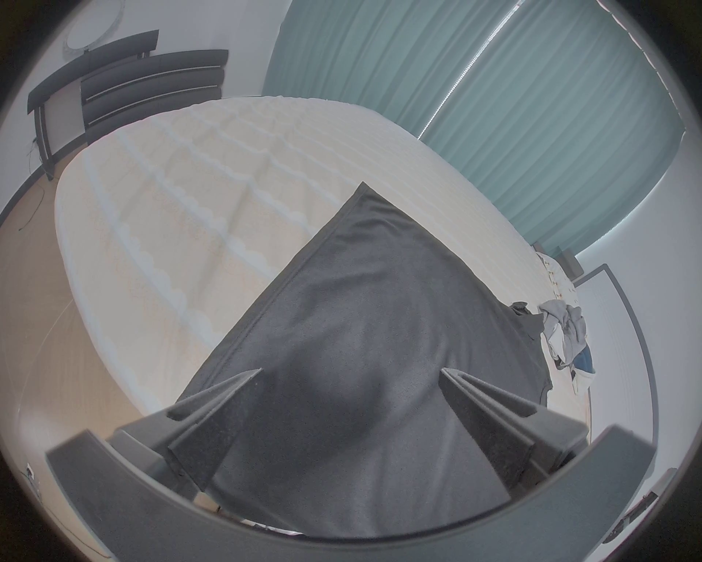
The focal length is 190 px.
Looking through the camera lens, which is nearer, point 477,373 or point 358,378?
point 358,378

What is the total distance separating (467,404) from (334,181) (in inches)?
12.75

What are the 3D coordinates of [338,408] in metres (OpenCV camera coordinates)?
(-0.009, 0.102, 0.135)

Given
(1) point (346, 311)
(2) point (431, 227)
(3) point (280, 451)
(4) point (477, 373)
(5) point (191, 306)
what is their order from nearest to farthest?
(3) point (280, 451) → (5) point (191, 306) → (1) point (346, 311) → (4) point (477, 373) → (2) point (431, 227)

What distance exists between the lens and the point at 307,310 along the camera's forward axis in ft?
0.546

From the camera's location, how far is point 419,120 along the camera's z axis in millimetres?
1081

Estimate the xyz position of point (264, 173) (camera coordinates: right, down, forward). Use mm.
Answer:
(-122, -154, 234)

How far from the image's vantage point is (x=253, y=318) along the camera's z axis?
0.144m

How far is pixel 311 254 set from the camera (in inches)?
7.80

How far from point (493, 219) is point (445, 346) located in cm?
85.3

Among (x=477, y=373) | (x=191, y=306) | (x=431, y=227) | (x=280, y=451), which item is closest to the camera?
(x=280, y=451)

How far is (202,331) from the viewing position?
12.3cm

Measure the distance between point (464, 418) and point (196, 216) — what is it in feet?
0.867

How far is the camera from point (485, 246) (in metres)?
0.468

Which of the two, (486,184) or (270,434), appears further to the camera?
(486,184)

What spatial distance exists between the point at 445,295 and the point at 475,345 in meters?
0.088

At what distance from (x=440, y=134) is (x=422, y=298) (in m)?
1.484

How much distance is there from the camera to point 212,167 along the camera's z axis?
0.201 meters

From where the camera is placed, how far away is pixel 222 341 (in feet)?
0.415

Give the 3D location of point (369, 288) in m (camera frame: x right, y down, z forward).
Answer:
(0.021, 0.008, 0.207)

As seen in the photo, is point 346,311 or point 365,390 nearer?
point 365,390

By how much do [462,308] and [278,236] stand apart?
0.275 metres

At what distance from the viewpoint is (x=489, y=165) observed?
3.463ft
